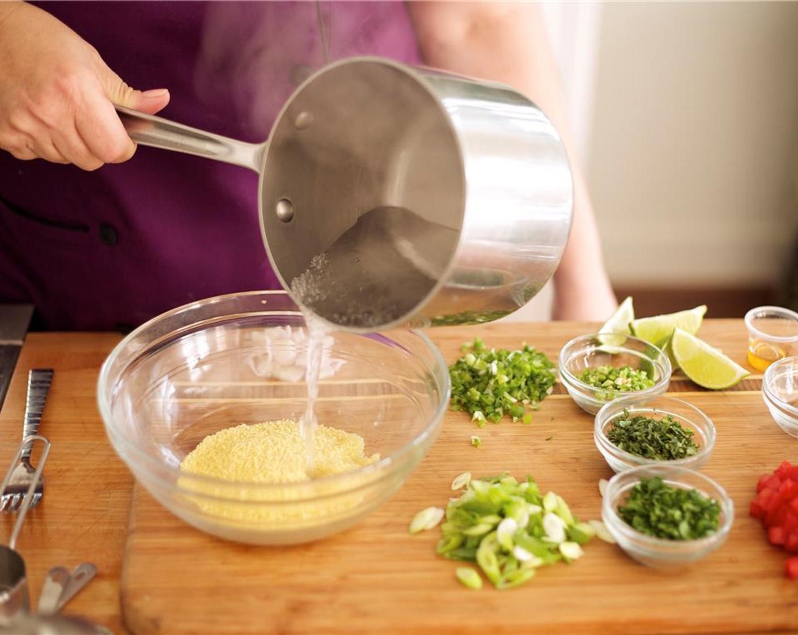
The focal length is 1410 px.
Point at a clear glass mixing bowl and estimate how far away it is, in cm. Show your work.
Location: (260, 387)
Edge pixels: (100, 402), (440, 421)
Span in the image = sqrt((440 - 100)**2 + (421 - 402)**2) = 341 px
True span ~ 22.4 cm
Depth = focal length * true span / span in the image = 1410 * 22.4 / 341 = 92.6 cm
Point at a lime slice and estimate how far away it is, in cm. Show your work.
Location: (704, 362)
Edge pixels: (671, 339), (735, 382)
Span in the image = sqrt((735 - 671)**2 + (382 - 339)**2) = 77 px
True span ~ 5.4 cm
Depth = focal length * true span / span in the image = 1410 * 5.4 / 77 = 98.9 cm
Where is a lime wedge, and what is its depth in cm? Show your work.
Location: (668, 324)
Edge pixels: (632, 333), (705, 312)
Span in the image = sqrt((705 - 632)**2 + (333 - 312)**2) = 76 px
True span ~ 5.5 cm
Depth = focal length * true span / span in the image = 1410 * 5.5 / 76 = 102.0 cm
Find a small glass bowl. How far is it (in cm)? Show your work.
Location: (662, 545)
Edge pixels: (602, 509), (731, 526)
Span in the image = sqrt((731 - 602)**2 + (526 - 509)**2) = 130 px
True span ~ 7.4 cm
Depth = focal length * true span / span in the image = 1410 * 7.4 / 130 = 80.3 cm
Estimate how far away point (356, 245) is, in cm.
85.3
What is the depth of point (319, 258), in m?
0.866
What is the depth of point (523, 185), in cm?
77.8
